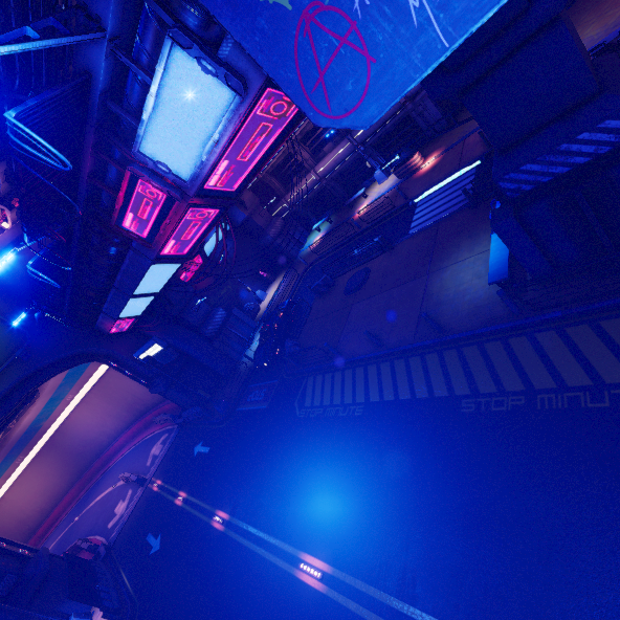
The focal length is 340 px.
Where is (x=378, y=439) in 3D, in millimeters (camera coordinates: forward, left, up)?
(11795, -2385, -4493)

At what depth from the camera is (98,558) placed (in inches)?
984

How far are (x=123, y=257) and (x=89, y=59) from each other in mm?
9782

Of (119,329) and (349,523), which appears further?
(119,329)

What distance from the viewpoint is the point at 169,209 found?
1030cm

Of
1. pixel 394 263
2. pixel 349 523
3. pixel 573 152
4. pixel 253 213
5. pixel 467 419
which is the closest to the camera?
pixel 573 152

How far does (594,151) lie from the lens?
7.78 metres

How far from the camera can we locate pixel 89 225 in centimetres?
1458

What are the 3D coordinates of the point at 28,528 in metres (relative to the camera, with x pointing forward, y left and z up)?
(46.38, 38.75, -30.02)

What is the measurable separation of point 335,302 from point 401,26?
1641cm

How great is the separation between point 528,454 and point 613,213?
20.2 ft

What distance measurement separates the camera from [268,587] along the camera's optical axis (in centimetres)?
1153

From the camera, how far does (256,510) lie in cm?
1459

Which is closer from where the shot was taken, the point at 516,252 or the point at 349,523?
the point at 516,252

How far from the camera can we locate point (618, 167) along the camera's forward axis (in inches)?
297

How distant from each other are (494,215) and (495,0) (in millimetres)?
6086

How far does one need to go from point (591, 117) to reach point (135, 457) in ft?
140

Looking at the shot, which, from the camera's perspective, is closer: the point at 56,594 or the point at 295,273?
the point at 56,594

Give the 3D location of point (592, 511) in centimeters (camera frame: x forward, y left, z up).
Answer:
(661, -545, -389)

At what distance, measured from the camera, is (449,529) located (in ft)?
27.4

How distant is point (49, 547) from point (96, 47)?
55145mm

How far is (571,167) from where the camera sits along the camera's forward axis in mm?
8190

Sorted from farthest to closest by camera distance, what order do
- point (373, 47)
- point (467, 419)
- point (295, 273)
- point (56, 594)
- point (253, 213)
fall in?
point (253, 213), point (295, 273), point (56, 594), point (467, 419), point (373, 47)
